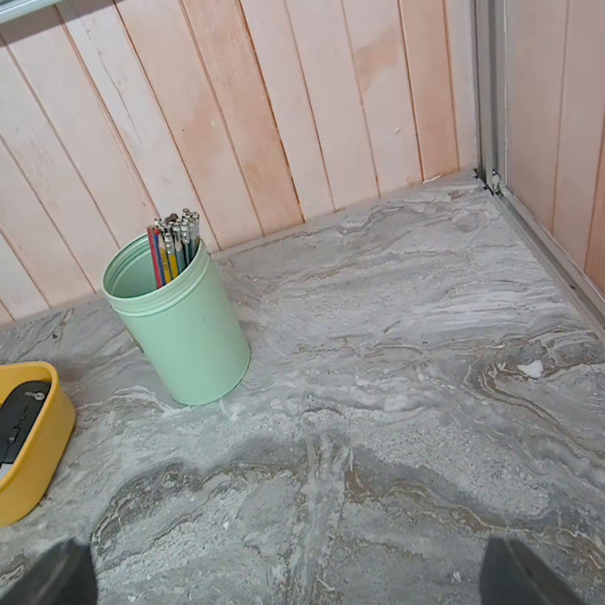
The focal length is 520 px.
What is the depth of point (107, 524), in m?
0.519
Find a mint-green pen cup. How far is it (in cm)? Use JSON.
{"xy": [179, 321], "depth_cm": 51.9}
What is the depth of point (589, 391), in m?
0.471
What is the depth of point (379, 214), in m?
0.745
